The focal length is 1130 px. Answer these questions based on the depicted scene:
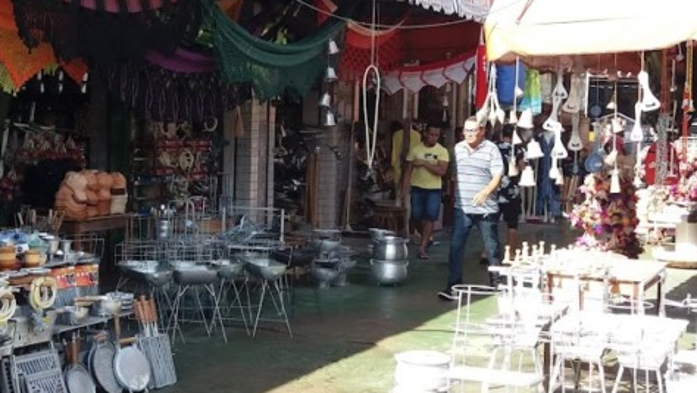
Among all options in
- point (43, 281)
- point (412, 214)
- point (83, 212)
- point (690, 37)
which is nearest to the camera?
point (43, 281)

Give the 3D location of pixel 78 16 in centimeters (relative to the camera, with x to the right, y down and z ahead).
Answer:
(-223, -148, 915)

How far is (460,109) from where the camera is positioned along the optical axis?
20460 millimetres

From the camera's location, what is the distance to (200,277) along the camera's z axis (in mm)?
8955

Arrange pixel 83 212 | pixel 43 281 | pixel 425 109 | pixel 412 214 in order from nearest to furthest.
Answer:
1. pixel 43 281
2. pixel 83 212
3. pixel 412 214
4. pixel 425 109

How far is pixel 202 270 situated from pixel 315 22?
399cm

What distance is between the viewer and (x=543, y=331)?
23.5ft

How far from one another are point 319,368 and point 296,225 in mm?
5959

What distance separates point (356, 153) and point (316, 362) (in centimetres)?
851

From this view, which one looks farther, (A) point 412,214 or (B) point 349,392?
(A) point 412,214

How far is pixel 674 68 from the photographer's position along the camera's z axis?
504 inches

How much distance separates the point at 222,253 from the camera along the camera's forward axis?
1027 centimetres

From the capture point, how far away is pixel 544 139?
19229mm

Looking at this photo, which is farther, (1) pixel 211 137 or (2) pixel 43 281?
(1) pixel 211 137

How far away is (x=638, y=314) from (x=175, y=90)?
18.0 feet

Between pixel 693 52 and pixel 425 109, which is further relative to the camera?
pixel 425 109

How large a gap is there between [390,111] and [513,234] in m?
3.41

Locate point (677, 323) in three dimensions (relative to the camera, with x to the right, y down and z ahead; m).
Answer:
(2.02, 0.77, 7.21)

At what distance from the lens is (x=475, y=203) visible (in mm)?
11745

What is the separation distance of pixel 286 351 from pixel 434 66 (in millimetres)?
5427

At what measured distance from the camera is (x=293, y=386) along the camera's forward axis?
8080 millimetres

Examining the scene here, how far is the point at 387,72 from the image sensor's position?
545 inches

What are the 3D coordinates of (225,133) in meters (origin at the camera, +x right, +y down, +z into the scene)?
(-1.58, -0.81, 14.37)
